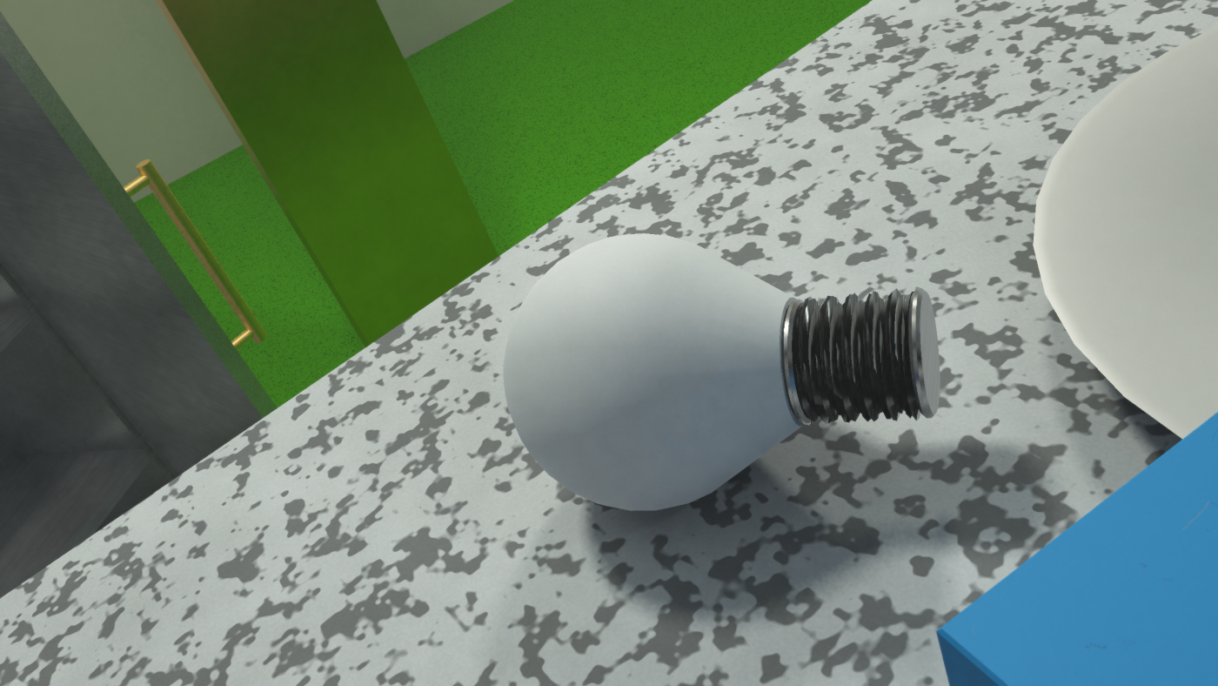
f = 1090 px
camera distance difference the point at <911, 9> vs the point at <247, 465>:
8 cm.
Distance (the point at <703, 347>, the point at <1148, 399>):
8 cm.
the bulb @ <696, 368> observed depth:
21 cm.
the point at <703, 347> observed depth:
21 cm.
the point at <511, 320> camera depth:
32 cm.
